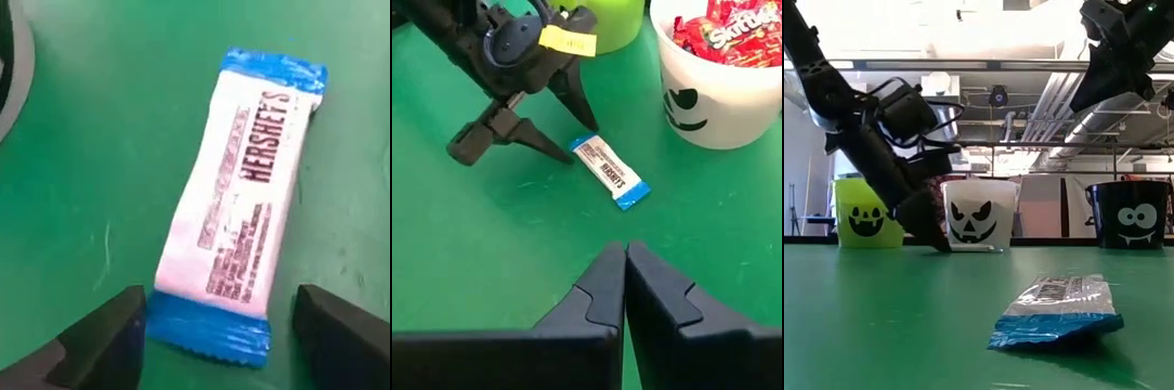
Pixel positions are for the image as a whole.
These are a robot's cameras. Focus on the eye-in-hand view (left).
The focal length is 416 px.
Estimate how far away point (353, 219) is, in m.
0.112
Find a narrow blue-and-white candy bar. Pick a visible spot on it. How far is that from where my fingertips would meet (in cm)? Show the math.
Where the fingertips would meet: at (228, 306), depth ≈ 11.0 cm
Narrow blue-and-white candy bar: at (238, 205), depth ≈ 10.9 cm
Forward = object depth - fingertip depth = 10.9 - 11.0 = -0.1 cm
Right of the fingertips ≈ 0.3 cm
Down from the fingertips ≈ -2.7 cm
Straight-line distance = √(forward² + right² + down²) = √((-0.1)² + 0.3² + (-2.7)²) = 2.7 cm
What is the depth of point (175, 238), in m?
0.107
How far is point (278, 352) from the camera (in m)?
0.104
